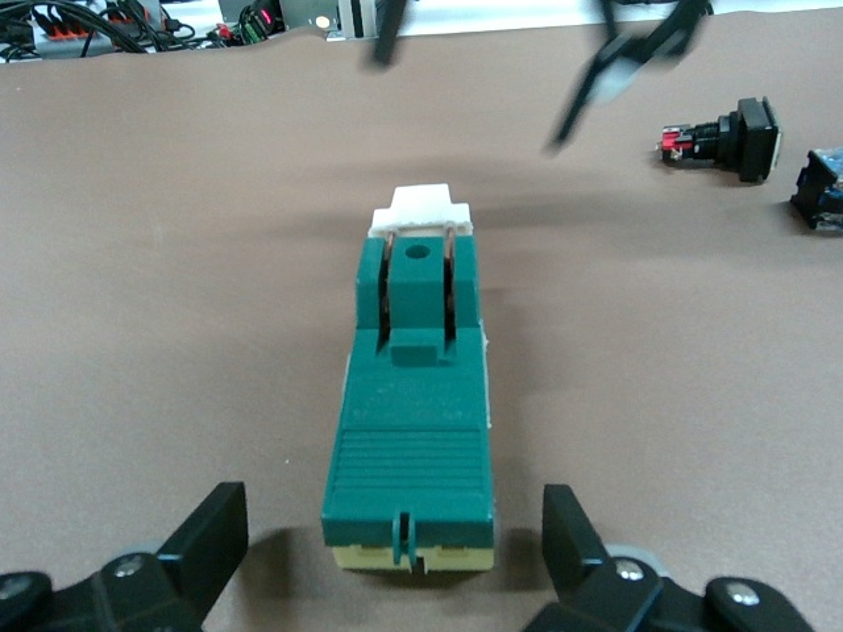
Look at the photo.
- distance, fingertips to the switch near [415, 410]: 4.1 centimetres
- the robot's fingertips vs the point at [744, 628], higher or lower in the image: higher
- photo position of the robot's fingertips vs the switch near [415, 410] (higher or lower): lower
